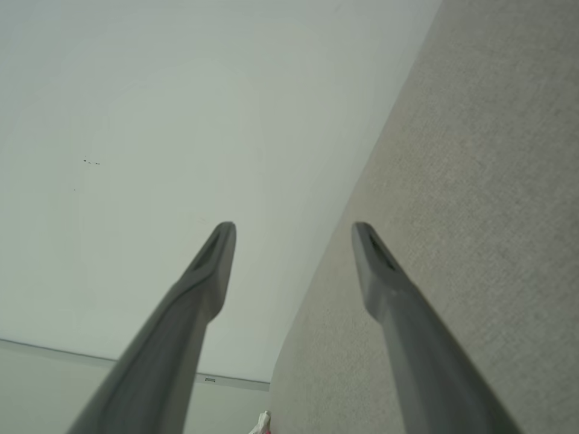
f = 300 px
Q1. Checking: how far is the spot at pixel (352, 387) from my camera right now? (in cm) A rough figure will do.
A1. 30

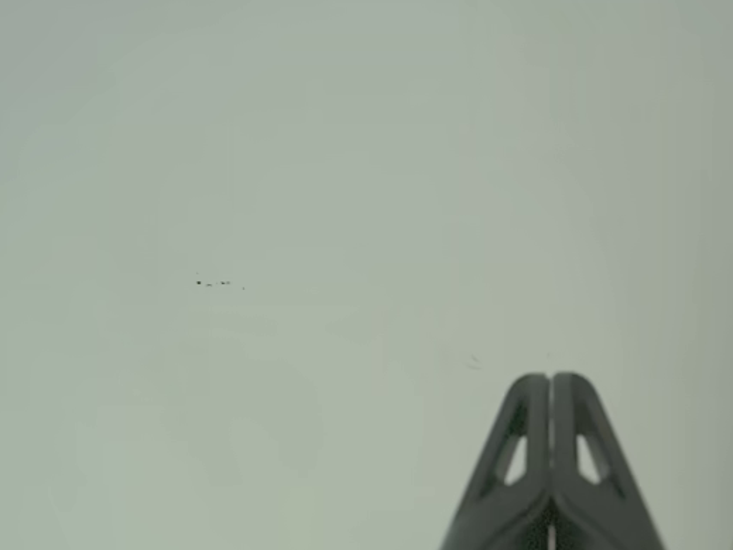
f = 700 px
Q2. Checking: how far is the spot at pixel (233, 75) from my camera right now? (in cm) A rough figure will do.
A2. 55

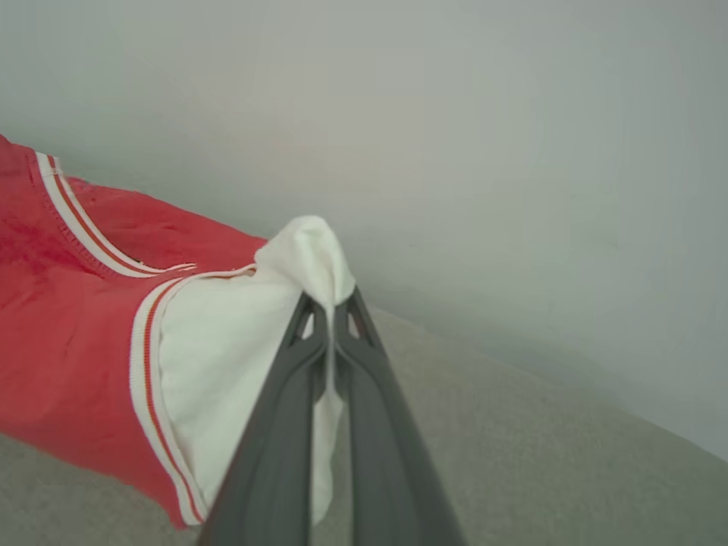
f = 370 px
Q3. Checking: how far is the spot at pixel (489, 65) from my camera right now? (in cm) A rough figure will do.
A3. 30

